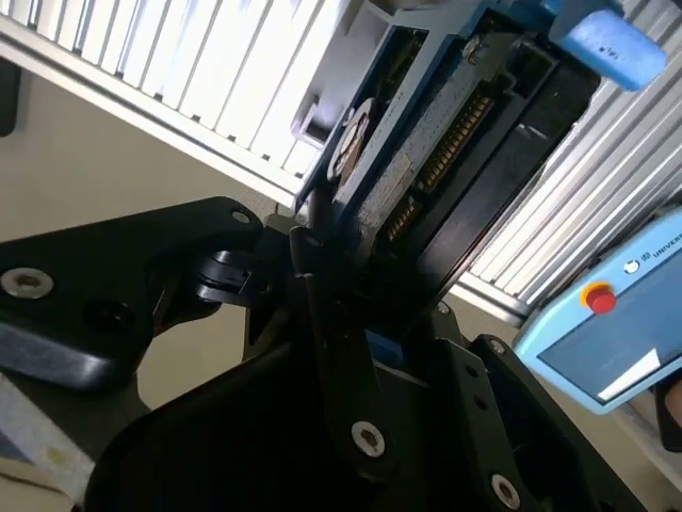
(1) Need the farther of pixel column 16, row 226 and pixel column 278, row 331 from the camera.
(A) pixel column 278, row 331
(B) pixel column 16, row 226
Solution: (B) pixel column 16, row 226
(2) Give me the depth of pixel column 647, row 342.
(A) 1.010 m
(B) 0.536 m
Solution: (B) 0.536 m
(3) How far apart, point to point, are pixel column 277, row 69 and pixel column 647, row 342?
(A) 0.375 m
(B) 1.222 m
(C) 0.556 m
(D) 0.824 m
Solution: (C) 0.556 m
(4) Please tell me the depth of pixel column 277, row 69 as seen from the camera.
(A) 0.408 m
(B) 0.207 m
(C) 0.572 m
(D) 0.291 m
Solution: (A) 0.408 m
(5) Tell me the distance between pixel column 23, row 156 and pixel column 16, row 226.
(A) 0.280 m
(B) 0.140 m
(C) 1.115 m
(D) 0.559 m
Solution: (A) 0.280 m
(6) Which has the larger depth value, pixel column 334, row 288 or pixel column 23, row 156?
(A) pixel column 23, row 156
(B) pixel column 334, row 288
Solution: (A) pixel column 23, row 156
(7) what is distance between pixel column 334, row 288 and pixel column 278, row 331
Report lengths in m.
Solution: 0.016 m
